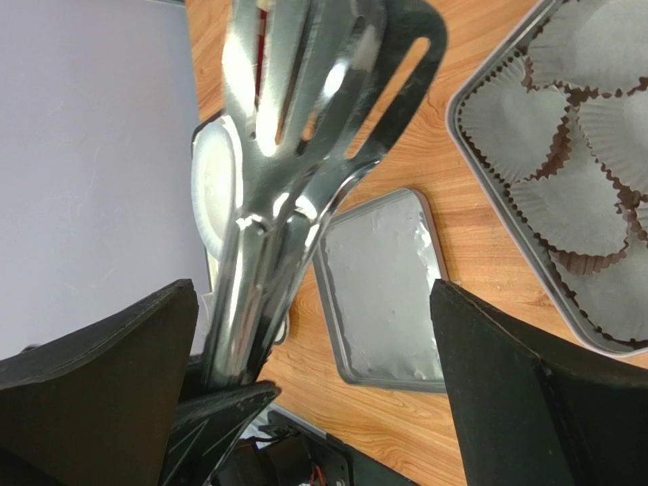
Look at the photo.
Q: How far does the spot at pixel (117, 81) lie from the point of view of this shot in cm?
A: 75.0
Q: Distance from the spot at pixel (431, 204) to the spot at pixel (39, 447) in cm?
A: 35.2
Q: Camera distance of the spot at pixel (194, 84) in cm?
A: 83.3
